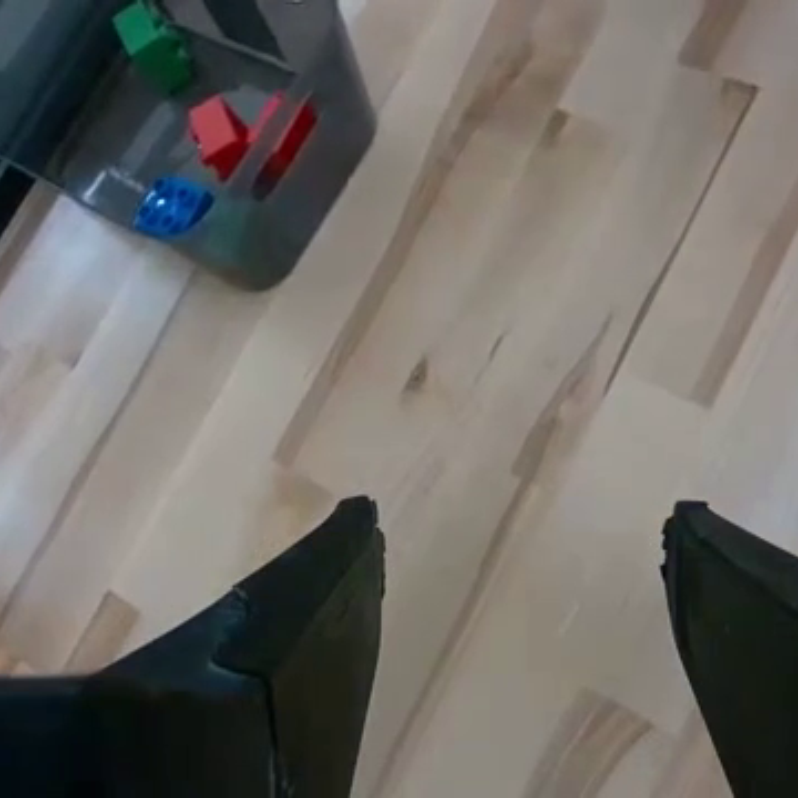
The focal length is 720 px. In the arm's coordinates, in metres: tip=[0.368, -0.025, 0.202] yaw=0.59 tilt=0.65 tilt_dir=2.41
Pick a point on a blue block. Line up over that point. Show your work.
Blue block: pixel (176, 202)
Where the gripper would land: (576, 581)
Offset right in the picture: about -0.197 m
Offset up in the picture: about 0.191 m
Picture right, in the arm's axes = (cos(yaw), sin(yaw)) = (cos(0.59), sin(0.59)) = (0.831, 0.556)
Picture up, in the arm's axes = (-sin(yaw), cos(yaw)) = (-0.556, 0.831)
Move = offset right * picture right + offset up * picture up = -0.197 * (0.831, 0.556) + 0.191 * (-0.556, 0.831) = (-0.270, 0.049) m
Goal = tip + move = (0.368, -0.025) + (-0.270, 0.049) = (0.098, 0.024) m
Distance to move = sqrt((-0.270)^2 + 0.049^2) = 0.274 m
Already lined up (within 0.02 m)? 0.274 >= 0.02, so no
